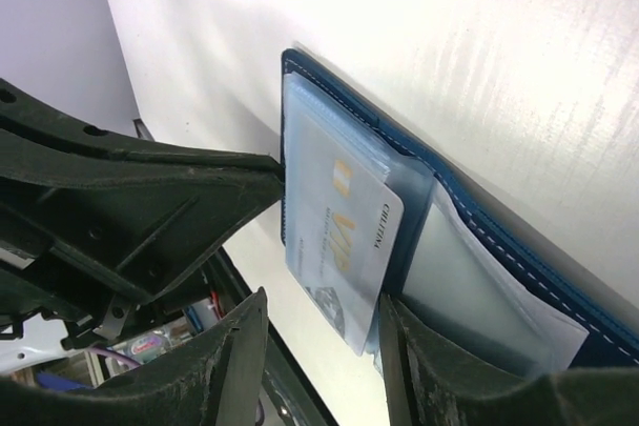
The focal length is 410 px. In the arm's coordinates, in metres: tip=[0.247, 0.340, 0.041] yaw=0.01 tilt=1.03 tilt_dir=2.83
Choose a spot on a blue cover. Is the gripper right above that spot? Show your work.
Blue cover: pixel (611, 345)
Going straight down, the gripper lands at: (350, 290)
Offset right in the image: about 0.079 m
Offset up in the image: about 0.037 m, ignoring height (the point only appears below the landing spot because of the viewpoint)
Image right, in the arm's axes = (cos(yaw), sin(yaw)) = (cos(0.01), sin(0.01)) = (1.000, 0.010)
Image up, in the arm's axes = (-sin(yaw), cos(yaw)) = (-0.010, 1.000)
Move = offset right * image right + offset up * image up = 0.079 * (1.000, 0.010) + 0.037 * (-0.010, 1.000) = (0.079, 0.038) m
Target = tip + move = (0.247, 0.340) + (0.079, 0.038) = (0.326, 0.378) m
Length of the move = sqrt(0.079^2 + 0.038^2) = 0.088 m
Lined up (within 0.02 m)? 0.088 >= 0.02, so no
